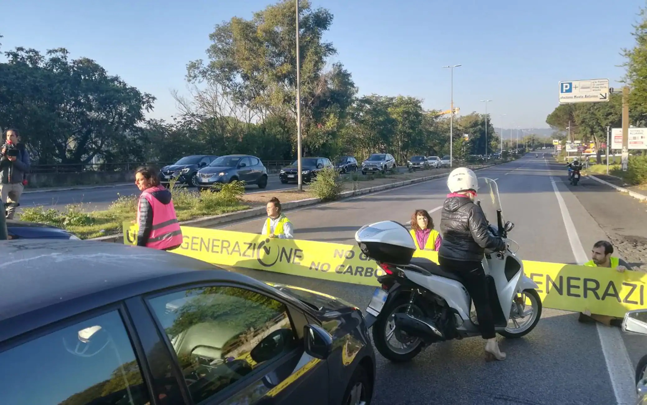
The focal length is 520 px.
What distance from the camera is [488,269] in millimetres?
4664

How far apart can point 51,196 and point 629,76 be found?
26236 millimetres

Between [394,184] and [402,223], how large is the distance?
15.1 meters

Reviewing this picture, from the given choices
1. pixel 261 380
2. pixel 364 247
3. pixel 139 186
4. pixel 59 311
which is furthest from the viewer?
pixel 139 186

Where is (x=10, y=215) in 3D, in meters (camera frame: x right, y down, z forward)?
(-5.38, 0.23, 8.97)

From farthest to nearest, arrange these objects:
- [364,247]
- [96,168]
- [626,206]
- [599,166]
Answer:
1. [599,166]
2. [96,168]
3. [626,206]
4. [364,247]

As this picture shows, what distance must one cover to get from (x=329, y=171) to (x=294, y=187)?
523 cm

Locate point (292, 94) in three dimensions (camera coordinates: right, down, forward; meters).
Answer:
(-2.65, -9.25, 44.72)

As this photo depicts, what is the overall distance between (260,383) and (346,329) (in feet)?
3.05

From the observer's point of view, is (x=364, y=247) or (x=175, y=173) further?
(x=175, y=173)

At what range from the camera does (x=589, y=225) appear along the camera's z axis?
44.5ft

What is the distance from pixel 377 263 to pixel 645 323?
6.72ft

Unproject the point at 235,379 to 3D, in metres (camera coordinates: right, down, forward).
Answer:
(-0.40, 0.81, 2.38)

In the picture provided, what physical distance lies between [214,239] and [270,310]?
19.4 ft

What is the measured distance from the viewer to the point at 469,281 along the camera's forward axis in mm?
4469

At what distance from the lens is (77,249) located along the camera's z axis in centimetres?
246

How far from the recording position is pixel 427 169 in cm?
4872

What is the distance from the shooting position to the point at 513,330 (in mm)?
5203

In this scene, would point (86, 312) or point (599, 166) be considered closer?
point (86, 312)

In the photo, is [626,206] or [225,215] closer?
[225,215]

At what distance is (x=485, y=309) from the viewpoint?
443 centimetres

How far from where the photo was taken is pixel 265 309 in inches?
107

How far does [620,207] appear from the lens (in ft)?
58.9
